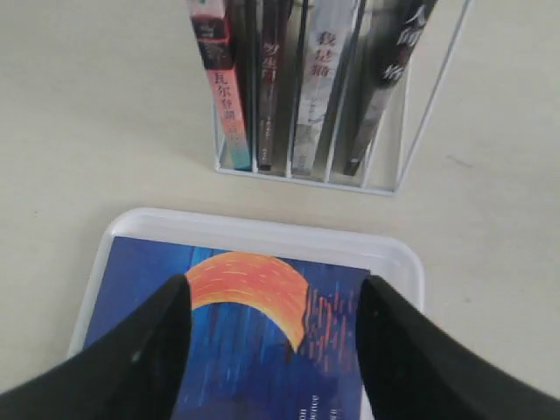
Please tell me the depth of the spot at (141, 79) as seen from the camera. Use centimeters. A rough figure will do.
42 cm.
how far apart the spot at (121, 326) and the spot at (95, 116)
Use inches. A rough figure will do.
14 in.
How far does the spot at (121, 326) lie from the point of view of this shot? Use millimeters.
87 mm.
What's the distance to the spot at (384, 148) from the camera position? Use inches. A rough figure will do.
15 in.
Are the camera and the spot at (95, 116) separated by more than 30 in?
No.
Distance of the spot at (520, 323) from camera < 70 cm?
Yes.
